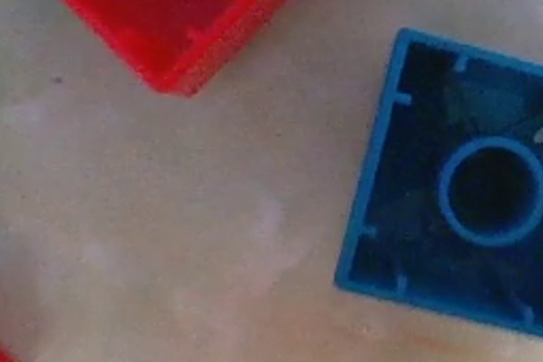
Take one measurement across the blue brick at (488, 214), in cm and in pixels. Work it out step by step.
Physical size ≈ 3.1 cm
Endpoints: (462, 315), (527, 63)
Apparent size = √((527 - 462)² + (315 - 63)²) = 260 px
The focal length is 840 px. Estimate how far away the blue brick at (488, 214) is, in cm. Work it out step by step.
Depth = focal length · physical size / apparent size = 840 · 3.1 / 260 = 10.0 cm
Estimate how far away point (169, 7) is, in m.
0.097
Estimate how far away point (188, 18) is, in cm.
9.8
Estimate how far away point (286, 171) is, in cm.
12.1
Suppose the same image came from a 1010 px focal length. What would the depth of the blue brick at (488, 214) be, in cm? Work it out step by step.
Depth = focal length · physical size / apparent size = 1010 · 3.1 / 260 = 12.0 cm
